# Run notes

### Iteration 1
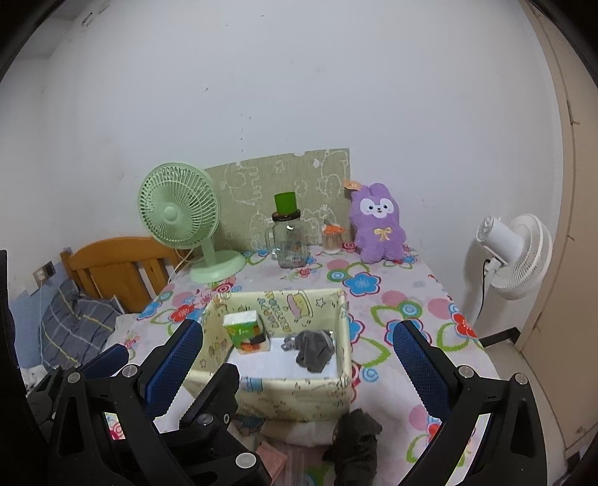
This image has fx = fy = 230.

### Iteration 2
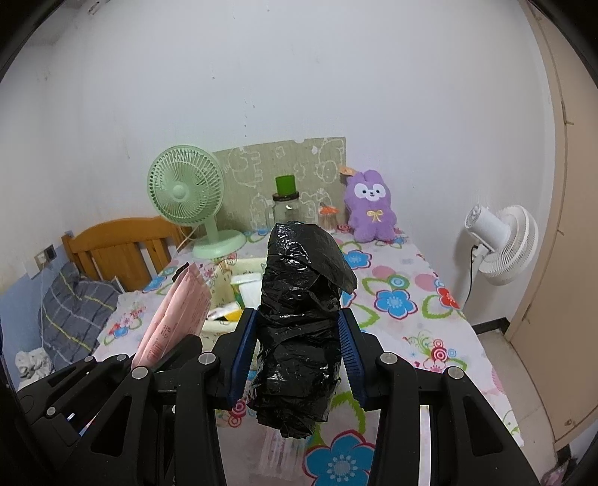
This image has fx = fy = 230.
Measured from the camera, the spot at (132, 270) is 86.1cm away.
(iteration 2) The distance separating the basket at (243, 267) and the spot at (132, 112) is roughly 78.5cm.
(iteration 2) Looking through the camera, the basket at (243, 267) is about 38.0cm away.
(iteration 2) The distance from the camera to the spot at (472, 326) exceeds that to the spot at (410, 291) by 57.2cm.
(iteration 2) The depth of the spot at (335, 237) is 65.4cm.
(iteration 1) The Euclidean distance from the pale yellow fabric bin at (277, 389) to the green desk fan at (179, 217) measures 41.8cm.
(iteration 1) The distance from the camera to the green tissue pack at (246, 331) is 30.8cm.
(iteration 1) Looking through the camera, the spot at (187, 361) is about 8.6cm away.
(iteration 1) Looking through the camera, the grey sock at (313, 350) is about 28.0cm away.
